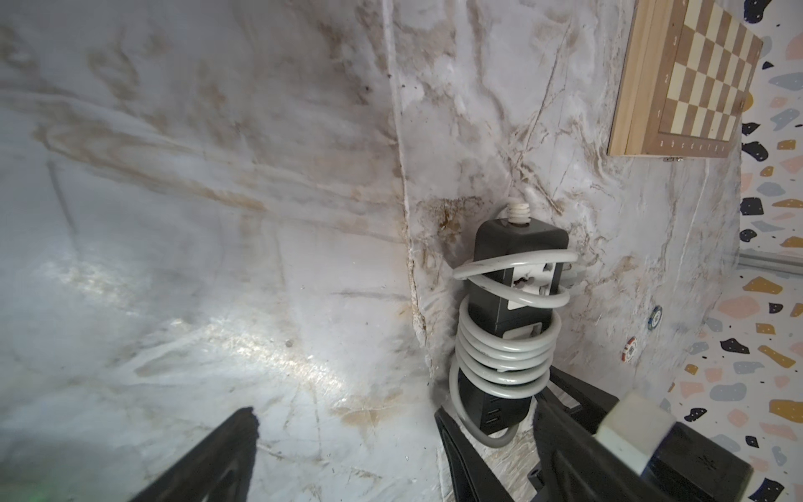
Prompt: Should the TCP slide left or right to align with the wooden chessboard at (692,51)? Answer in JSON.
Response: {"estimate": "right"}

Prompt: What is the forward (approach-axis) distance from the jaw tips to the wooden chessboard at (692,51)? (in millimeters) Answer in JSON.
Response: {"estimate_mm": 249}

